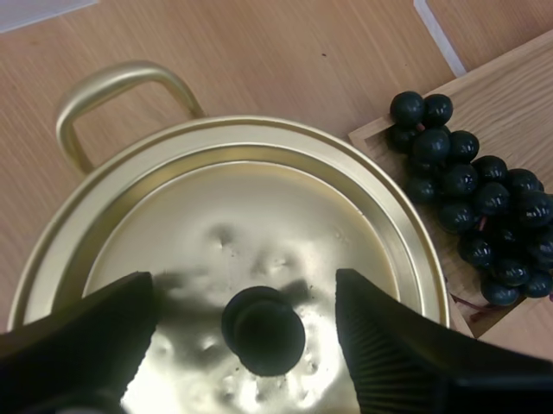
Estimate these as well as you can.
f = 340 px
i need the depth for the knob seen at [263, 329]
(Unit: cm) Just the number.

10.7

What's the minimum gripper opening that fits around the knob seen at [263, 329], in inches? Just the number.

0.9

